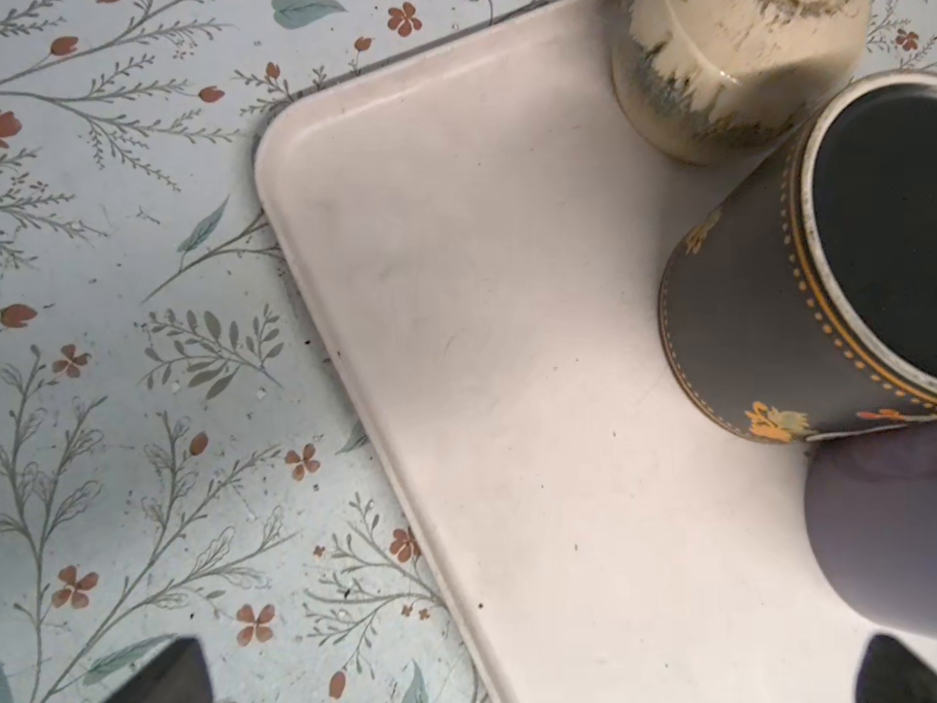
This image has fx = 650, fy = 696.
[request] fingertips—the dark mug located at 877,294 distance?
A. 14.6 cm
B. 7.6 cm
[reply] A. 14.6 cm
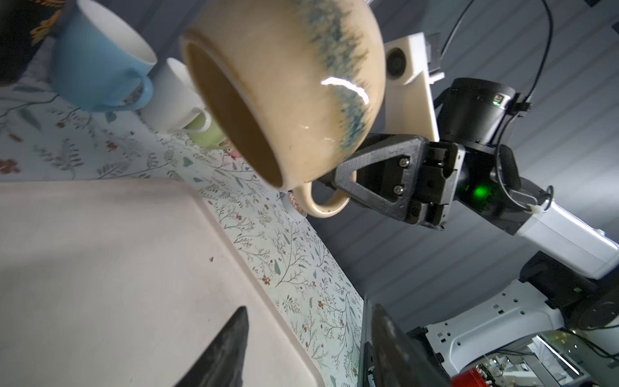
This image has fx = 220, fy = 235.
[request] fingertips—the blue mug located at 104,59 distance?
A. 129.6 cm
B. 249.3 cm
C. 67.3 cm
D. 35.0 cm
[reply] D. 35.0 cm
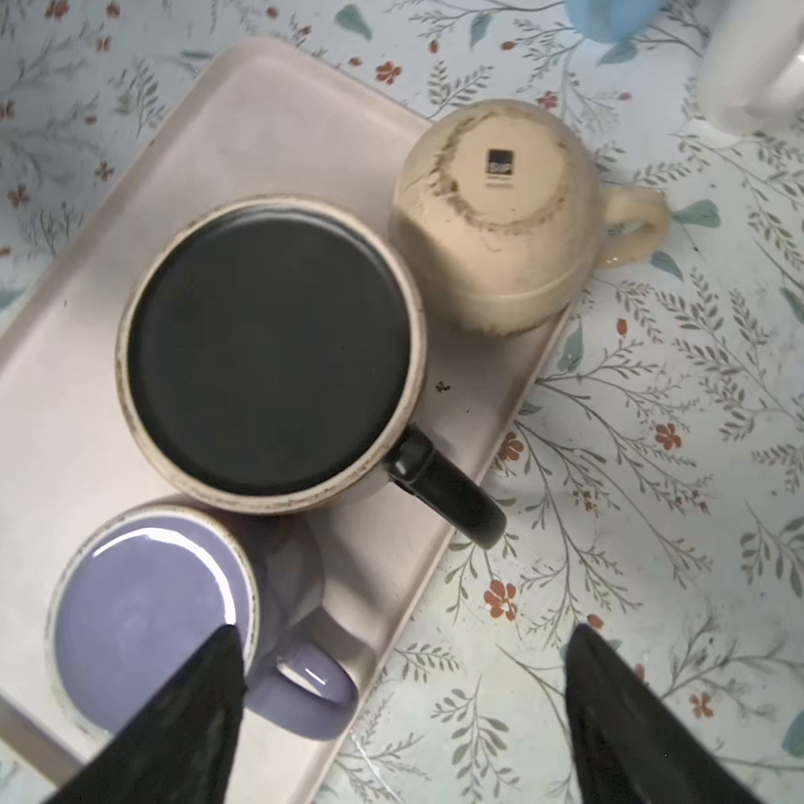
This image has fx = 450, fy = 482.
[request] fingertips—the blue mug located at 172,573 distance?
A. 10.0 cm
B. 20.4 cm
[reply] A. 10.0 cm
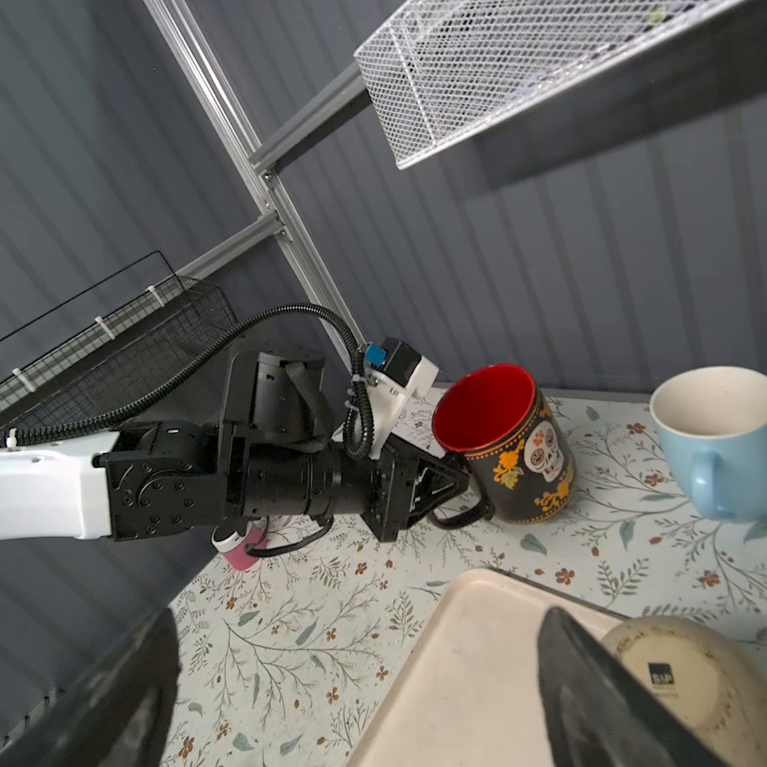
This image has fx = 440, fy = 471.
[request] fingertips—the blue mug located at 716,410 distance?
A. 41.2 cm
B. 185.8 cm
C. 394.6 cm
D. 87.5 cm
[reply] A. 41.2 cm
